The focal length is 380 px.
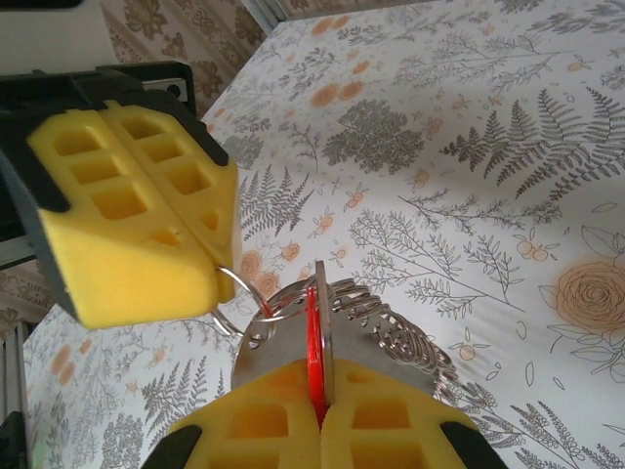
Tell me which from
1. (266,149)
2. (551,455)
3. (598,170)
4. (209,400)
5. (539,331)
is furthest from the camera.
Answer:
(266,149)

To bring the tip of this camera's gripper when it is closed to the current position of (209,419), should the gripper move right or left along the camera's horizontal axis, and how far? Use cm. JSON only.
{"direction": "left", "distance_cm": 2.0}

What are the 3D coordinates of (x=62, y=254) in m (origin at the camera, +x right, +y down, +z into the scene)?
(-0.056, 0.004, 0.083)

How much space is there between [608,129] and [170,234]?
292 millimetres

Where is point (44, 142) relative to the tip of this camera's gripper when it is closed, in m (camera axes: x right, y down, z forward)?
(-0.068, -0.058, 0.000)

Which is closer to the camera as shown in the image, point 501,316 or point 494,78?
point 501,316

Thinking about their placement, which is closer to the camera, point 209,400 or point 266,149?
point 209,400

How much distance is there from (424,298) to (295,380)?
0.667 feet

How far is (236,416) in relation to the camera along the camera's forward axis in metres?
0.069

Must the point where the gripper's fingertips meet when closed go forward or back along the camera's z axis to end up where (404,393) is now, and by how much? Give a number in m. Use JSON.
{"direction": "back", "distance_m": 0.021}

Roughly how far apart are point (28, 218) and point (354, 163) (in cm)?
31.7

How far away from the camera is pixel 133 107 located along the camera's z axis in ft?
0.372

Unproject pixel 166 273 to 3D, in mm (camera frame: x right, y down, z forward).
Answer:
(-33, 9, 85)

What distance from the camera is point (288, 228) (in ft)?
1.268

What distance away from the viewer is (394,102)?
1.294ft

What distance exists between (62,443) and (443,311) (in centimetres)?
43.7

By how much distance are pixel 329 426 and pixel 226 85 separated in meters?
0.784

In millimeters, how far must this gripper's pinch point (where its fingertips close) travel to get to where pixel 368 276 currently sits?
213

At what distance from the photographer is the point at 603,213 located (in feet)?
0.751

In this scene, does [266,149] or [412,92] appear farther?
[266,149]

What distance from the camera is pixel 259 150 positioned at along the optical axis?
498mm

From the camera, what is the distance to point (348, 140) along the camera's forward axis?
1.329ft

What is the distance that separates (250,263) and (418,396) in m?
0.331

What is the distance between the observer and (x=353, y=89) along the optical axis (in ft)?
1.473

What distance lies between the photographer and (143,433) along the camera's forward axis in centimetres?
35.3

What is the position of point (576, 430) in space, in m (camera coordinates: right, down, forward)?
(0.129, 0.097, 0.186)

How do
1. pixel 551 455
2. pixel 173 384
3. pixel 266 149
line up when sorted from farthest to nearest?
pixel 266 149, pixel 173 384, pixel 551 455
